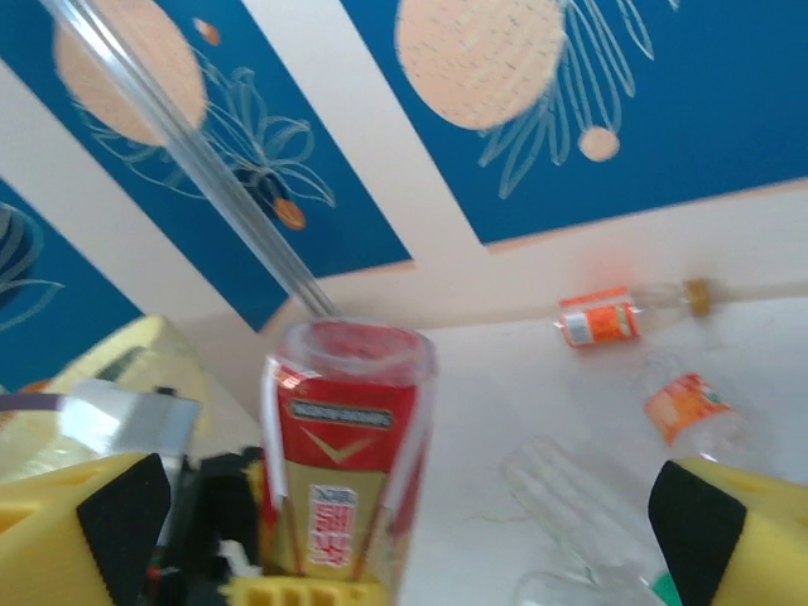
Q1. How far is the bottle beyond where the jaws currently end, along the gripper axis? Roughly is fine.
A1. 7 cm

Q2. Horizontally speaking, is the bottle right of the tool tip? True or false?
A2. False

